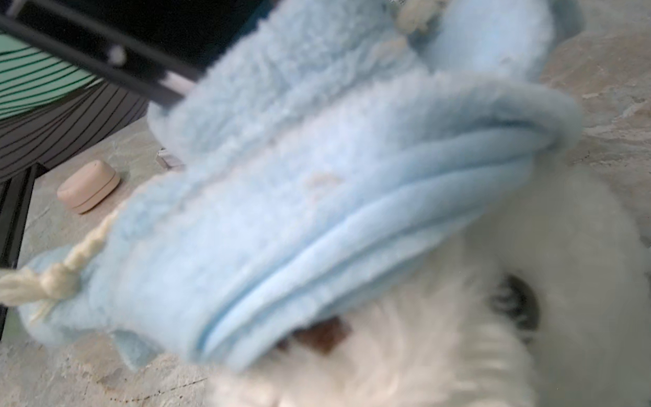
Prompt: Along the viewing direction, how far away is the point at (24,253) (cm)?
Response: 40.6 centimetres

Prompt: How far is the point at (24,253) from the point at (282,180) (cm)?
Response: 47.2 centimetres

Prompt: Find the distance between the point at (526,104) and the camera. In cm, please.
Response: 6.4 centimetres

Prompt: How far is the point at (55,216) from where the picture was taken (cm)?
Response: 43.8 centimetres

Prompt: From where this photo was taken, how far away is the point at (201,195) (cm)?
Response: 5.7 centimetres

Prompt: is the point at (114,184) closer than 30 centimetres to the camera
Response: no

